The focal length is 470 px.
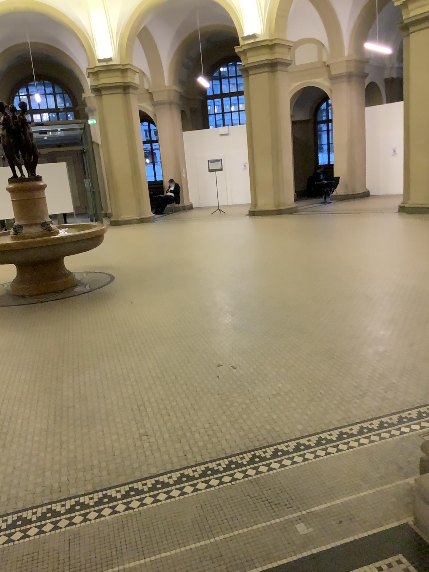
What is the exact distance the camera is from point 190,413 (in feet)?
9.42

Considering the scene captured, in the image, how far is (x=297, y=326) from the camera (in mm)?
4195

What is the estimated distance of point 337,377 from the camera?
3143 millimetres

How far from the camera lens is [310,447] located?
2410 mm

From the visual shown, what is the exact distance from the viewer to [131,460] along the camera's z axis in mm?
2434

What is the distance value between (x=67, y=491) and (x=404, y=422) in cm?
176

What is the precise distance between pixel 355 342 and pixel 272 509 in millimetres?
1985

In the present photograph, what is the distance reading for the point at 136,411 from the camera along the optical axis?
2.95m

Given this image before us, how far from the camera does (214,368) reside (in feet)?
11.4

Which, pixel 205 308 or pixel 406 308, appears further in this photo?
pixel 205 308

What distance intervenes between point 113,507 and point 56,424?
928mm

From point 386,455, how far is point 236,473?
0.72 meters

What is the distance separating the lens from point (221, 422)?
274 centimetres

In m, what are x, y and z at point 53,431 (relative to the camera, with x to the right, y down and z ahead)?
(-0.94, 0.89, 2.79)

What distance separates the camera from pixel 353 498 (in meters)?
2.02

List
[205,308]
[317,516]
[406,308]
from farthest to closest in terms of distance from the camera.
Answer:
[205,308] > [406,308] > [317,516]

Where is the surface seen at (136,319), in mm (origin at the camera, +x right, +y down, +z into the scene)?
(-781, 403, 4785)

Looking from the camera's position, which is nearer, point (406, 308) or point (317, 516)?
point (317, 516)

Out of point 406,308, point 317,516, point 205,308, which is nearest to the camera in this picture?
point 317,516

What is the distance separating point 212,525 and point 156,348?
2.14 metres

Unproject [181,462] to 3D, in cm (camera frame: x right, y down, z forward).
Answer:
(-16, 92, 238)

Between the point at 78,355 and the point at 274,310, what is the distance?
1.91 m
